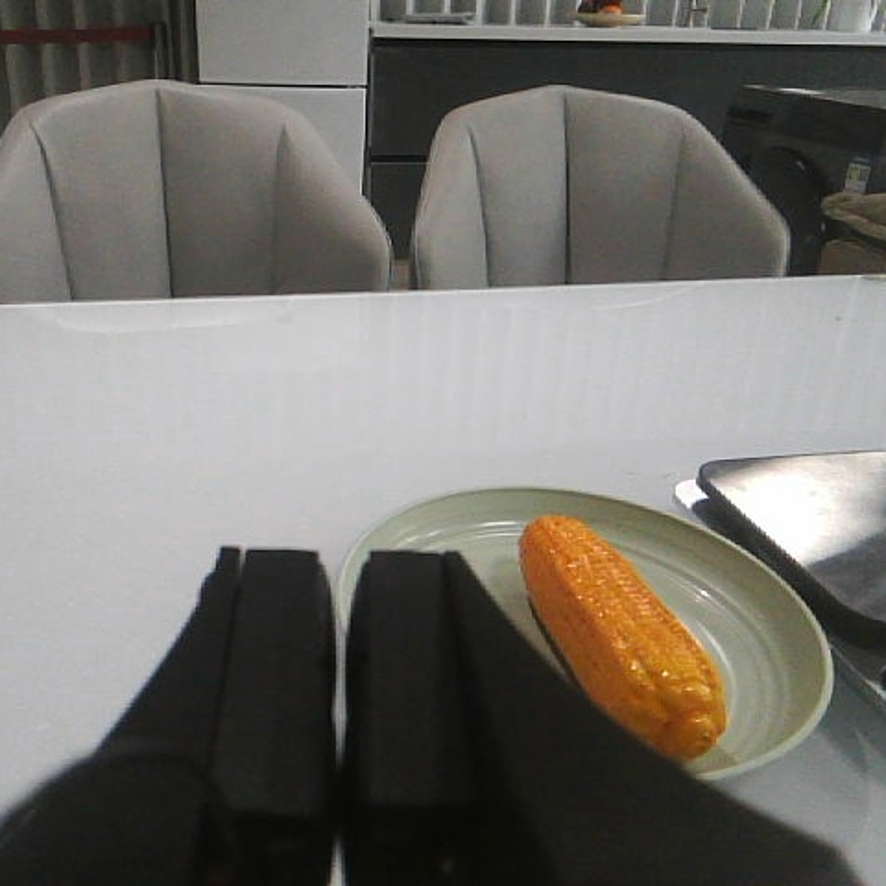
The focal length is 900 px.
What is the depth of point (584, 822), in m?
0.06
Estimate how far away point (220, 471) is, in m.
0.54
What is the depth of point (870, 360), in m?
0.74
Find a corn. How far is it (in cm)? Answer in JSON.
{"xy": [639, 663], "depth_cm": 32.7}
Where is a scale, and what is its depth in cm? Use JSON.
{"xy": [840, 521], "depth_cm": 43.0}
